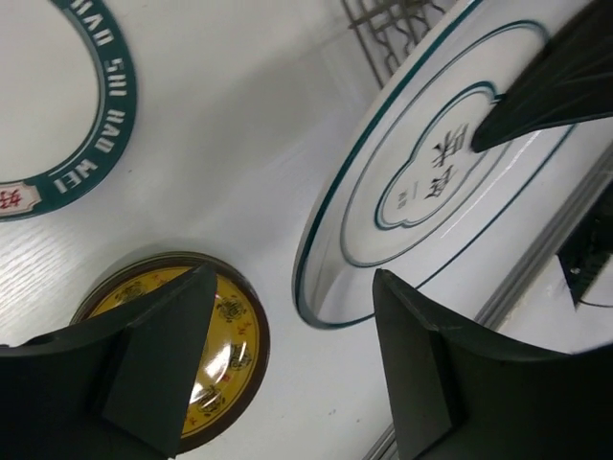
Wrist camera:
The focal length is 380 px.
Input: Which is at a greater distance from the camera, pixel (310, 440) or pixel (214, 194)?
Output: Pixel (310, 440).
Input: Nearer to camera: pixel (437, 347), or pixel (170, 394)?
Output: Pixel (437, 347).
Input: How far away from the viewer does pixel (364, 102) sit in mm?
Output: About 374 millimeters.
Input: If you stretched a string from pixel (170, 394) straight to pixel (146, 195), how long would it be in mm?
Output: About 217 millimeters.
Input: What's the depth of pixel (146, 195) in this frame in mm?
Output: About 289 millimeters.
Input: Report the depth value at pixel (350, 55). (Unit: mm)
Output: About 360 millimeters.
